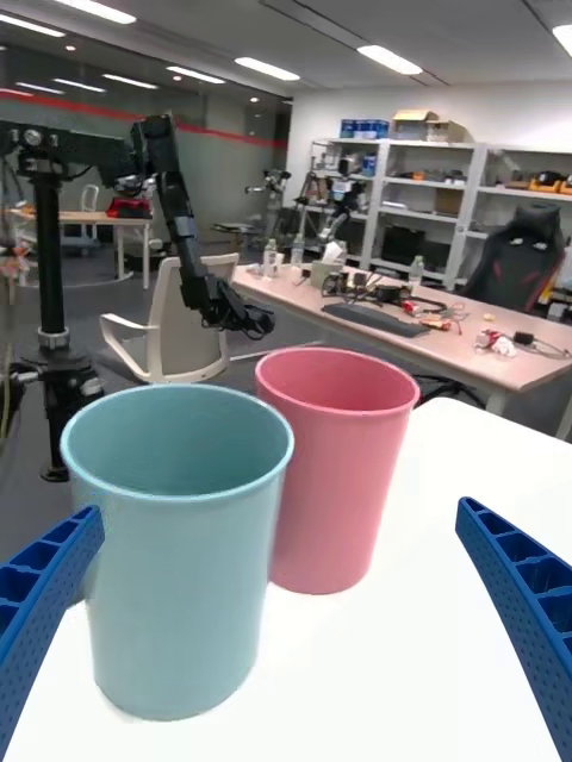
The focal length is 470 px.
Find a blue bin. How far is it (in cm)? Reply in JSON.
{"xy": [179, 543], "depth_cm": 28.6}
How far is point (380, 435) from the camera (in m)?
0.419
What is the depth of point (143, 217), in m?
4.846
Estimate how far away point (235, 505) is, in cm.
29.0
